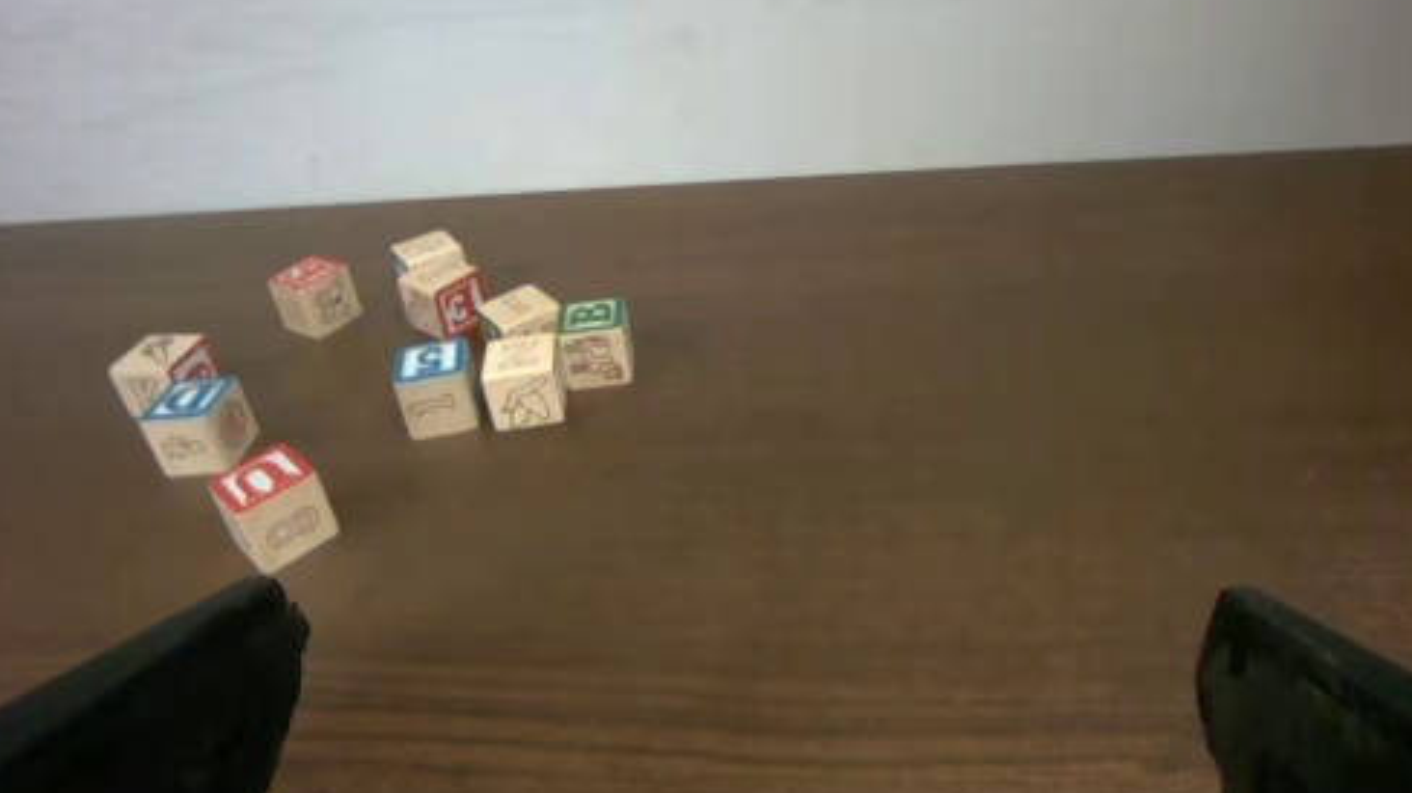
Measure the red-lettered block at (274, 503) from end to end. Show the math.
True span ≈ 3.9 cm
Endpoints: (250, 462), (302, 552)
Span in pixels = √((302 - 250)² + (552 - 462)²) = 104 px
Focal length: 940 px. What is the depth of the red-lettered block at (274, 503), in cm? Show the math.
Depth = focal length · true span / span in pixels = 940 · 3.9 / 104 = 35.2 cm
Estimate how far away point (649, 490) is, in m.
0.369
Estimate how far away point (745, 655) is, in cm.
29.6
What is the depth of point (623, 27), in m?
0.583
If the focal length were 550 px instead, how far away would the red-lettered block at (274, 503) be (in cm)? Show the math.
Depth = focal length · true span / span in pixels = 550 · 3.9 / 104 = 20.6 cm
